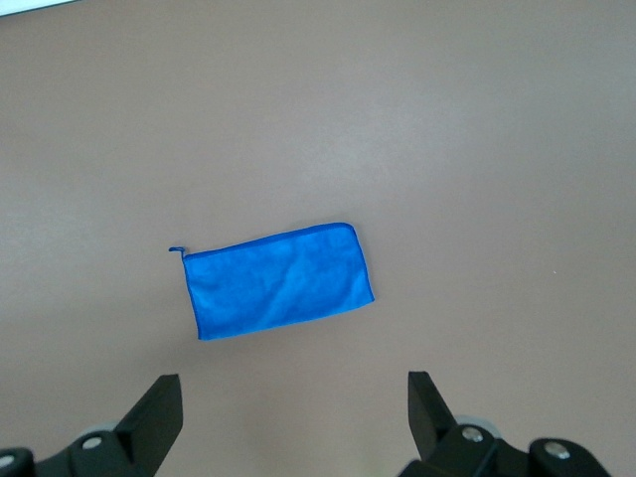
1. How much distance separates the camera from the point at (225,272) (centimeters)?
63.8
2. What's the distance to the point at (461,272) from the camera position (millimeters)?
639
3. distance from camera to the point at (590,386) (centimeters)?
66.0
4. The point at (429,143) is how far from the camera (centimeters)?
61.8
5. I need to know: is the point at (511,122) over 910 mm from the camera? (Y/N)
N
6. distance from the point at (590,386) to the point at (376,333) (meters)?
0.387
